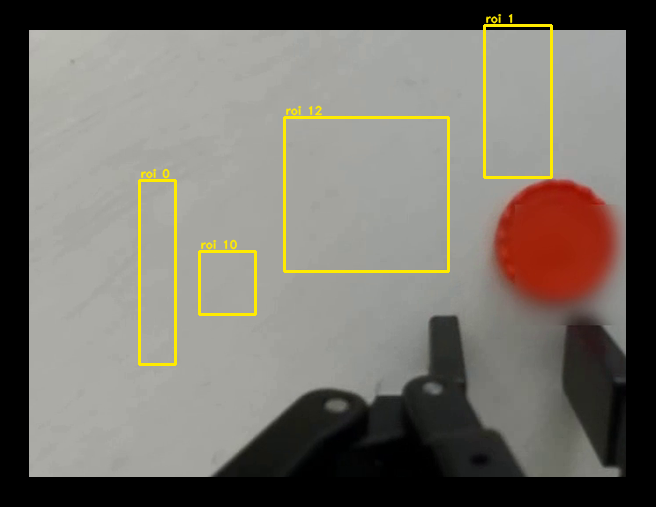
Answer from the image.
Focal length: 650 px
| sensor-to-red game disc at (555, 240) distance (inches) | 7 |
